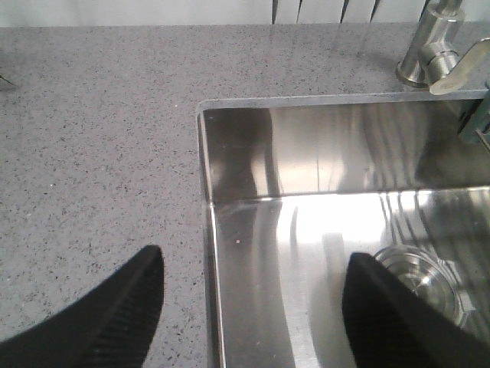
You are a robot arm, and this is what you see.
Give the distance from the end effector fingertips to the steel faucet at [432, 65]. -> approximately 41.4 cm
